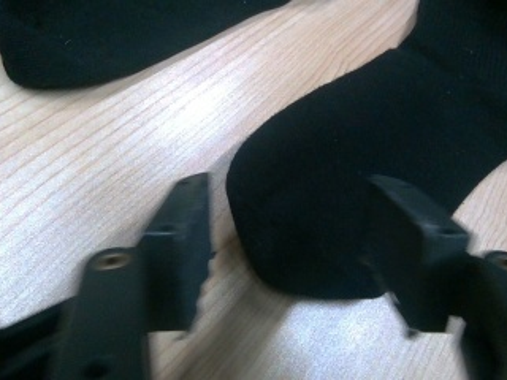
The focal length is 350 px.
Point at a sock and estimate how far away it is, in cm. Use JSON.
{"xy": [422, 119], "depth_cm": 16.8}
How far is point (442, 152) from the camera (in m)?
0.163
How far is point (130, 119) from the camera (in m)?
0.138
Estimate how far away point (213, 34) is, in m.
0.167
